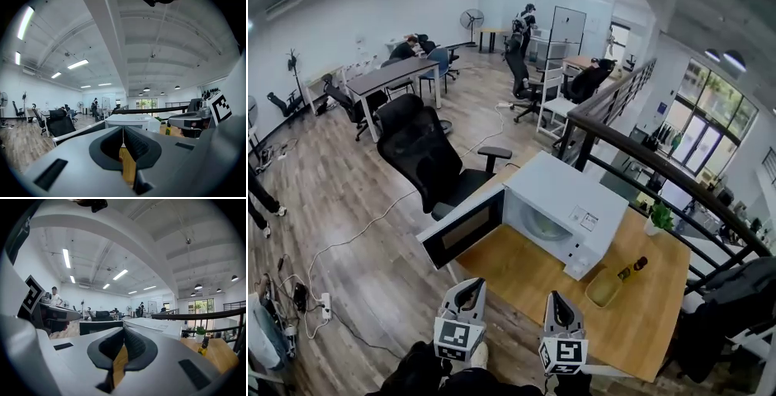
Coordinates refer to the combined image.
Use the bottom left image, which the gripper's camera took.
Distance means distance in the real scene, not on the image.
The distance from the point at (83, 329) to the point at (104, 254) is 347 centimeters.
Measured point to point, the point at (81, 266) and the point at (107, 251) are 231 centimeters apart.
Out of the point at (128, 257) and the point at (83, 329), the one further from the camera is the point at (128, 257).
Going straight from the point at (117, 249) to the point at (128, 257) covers 83 centimeters.
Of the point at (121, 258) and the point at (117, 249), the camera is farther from the point at (121, 258).
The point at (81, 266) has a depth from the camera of 327 centimeters.
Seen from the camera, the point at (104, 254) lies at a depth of 258 centimeters.
